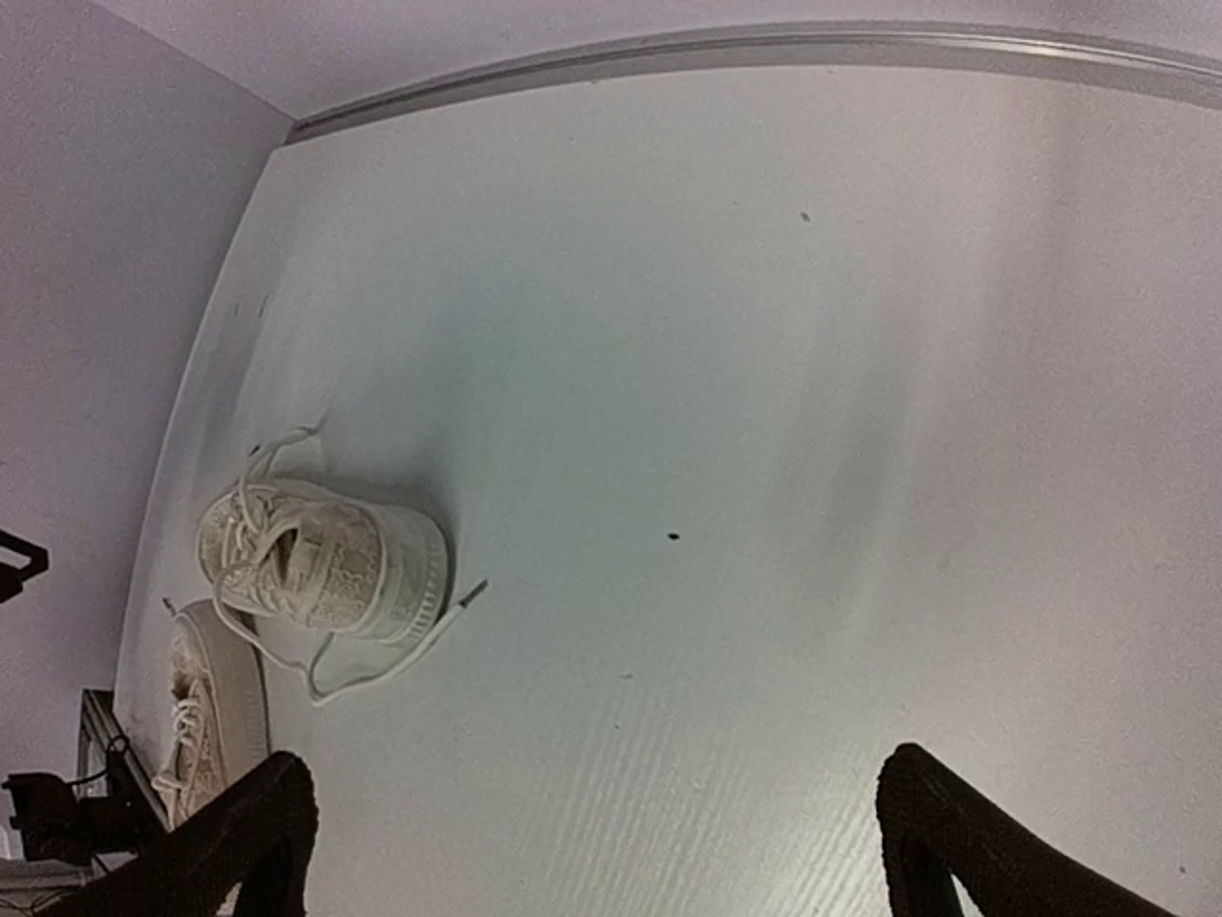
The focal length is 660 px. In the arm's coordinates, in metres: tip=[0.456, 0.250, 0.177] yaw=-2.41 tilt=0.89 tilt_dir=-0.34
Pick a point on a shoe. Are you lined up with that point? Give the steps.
Shoe: pixel (298, 553)
Spot straight below the gripper: (828, 694)
Gap right in the image ~ -0.256 m
Gap up in the image ~ 0.068 m
Image right, in the arm's axes = (cos(yaw), sin(yaw)) = (cos(-2.41), sin(-2.41)) = (-0.744, -0.668)
Image up, in the arm's axes = (-sin(yaw), cos(yaw)) = (0.668, -0.744)
Move = gap right * image right + gap up * image up = -0.256 * (-0.744, -0.668) + 0.068 * (0.668, -0.744) = (0.236, 0.120) m
Target = tip + move = (0.456, 0.250) + (0.236, 0.120) = (0.692, 0.370) m
Length of the move = sqrt(0.236**2 + 0.120**2) = 0.265 m
Lined up (within 0.02 m)? 0.265 >= 0.02, so no
